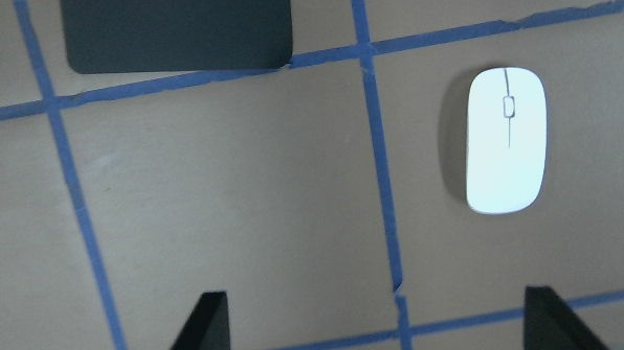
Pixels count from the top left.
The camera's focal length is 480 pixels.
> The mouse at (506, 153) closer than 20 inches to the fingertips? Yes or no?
Yes
